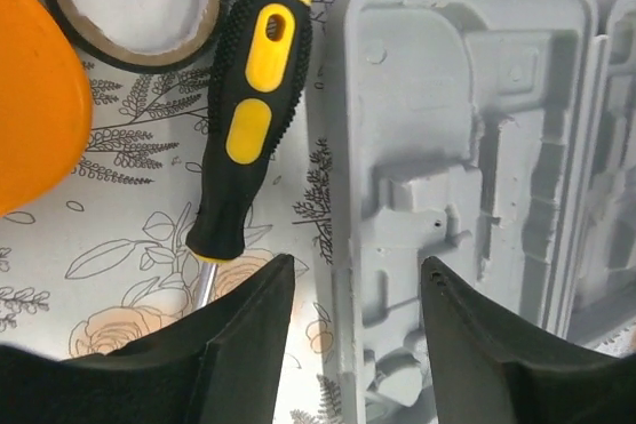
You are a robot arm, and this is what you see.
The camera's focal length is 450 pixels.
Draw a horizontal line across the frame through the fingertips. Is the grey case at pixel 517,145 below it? No
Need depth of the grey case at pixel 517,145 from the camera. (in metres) About 0.20 m
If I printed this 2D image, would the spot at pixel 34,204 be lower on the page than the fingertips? No
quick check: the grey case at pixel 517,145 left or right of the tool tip Right
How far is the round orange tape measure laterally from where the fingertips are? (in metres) 0.07 m left
